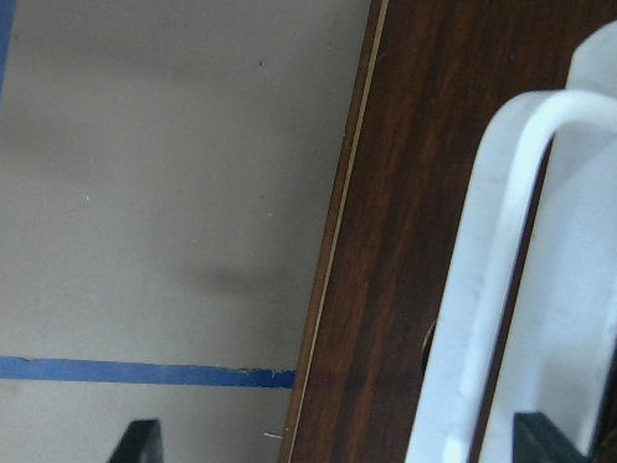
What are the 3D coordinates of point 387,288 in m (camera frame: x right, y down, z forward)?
(0.033, 0.023, 0.238)

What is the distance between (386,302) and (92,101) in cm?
14.9

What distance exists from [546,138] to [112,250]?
0.629ft

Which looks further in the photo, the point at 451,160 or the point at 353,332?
the point at 353,332

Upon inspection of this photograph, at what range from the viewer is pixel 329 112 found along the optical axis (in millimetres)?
283

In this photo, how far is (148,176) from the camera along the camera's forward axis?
253 millimetres

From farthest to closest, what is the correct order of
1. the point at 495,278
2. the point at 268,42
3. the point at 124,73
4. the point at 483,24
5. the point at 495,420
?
the point at 268,42
the point at 124,73
the point at 483,24
the point at 495,420
the point at 495,278

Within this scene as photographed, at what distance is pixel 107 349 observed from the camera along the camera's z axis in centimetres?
26.1

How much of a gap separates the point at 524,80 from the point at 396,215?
0.08m

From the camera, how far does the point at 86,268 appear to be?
250 millimetres

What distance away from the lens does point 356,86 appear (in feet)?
0.93

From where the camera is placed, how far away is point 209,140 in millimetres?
261

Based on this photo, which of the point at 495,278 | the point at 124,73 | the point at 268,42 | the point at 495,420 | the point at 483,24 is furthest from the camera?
the point at 268,42

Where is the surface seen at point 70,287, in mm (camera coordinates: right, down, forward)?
(-104, 24, 249)

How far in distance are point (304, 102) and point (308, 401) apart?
14.7 centimetres

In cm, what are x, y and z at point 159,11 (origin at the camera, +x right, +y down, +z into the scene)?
(-6.4, -9.4, 24.2)

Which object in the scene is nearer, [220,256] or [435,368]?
[435,368]

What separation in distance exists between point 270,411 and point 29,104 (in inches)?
7.39

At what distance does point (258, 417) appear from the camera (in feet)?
0.98

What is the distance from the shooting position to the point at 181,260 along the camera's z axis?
0.27m

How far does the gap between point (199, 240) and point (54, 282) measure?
6.5cm

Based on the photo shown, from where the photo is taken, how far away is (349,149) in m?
0.28

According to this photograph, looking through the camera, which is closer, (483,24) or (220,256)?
(483,24)
